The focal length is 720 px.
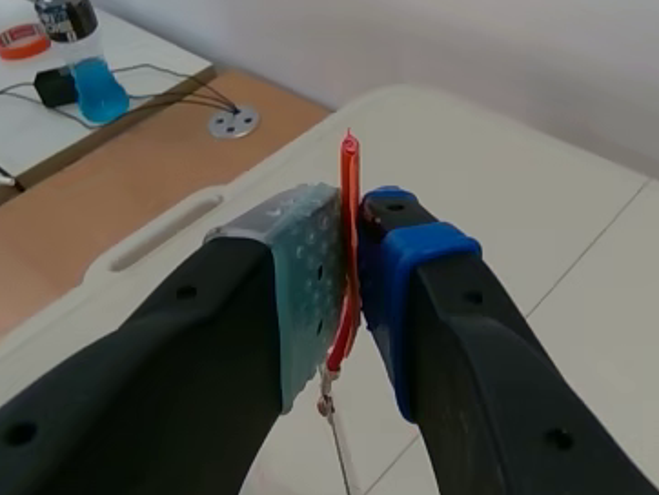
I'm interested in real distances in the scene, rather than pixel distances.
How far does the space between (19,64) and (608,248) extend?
3.510ft

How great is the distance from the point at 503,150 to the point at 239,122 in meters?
0.555

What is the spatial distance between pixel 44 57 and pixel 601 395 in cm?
111.8

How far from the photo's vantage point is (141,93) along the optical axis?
43.92 inches

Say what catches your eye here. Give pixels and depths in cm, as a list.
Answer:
- orange handle (350,244): 12.8 cm

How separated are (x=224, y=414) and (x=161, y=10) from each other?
1236 mm

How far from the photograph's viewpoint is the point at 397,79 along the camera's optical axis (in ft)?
2.928

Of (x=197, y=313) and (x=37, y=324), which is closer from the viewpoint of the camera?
(x=197, y=313)

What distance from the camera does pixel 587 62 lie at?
66.9cm

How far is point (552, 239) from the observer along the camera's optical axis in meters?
0.505

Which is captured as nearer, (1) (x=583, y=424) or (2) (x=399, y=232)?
(1) (x=583, y=424)

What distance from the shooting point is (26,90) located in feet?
3.825

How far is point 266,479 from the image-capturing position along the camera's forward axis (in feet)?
1.368

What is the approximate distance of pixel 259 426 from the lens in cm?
10.5

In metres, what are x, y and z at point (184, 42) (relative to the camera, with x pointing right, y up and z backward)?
(-0.244, 0.349, -1.229)

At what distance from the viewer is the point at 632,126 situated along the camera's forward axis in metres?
0.677

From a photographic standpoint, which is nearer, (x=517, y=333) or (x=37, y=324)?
(x=517, y=333)

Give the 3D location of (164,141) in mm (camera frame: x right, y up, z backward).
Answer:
(-233, 154, -1048)
